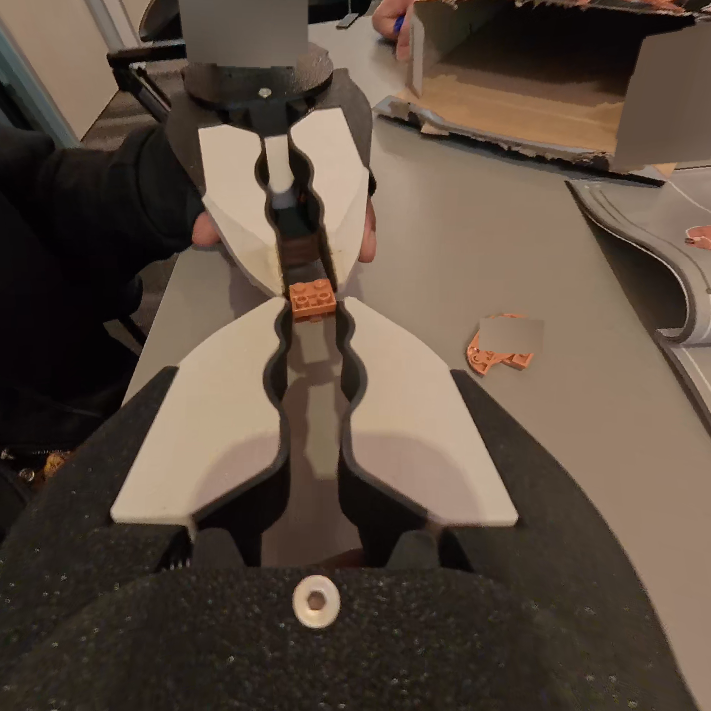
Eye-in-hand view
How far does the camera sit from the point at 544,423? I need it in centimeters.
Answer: 21.7 centimeters.
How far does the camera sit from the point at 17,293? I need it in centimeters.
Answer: 24.8 centimeters.
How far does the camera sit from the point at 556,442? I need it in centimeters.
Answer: 21.2 centimeters.
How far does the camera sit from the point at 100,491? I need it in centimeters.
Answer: 6.3 centimeters.
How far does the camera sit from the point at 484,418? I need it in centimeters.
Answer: 8.6 centimeters.
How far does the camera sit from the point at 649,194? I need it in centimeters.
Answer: 29.6 centimeters.
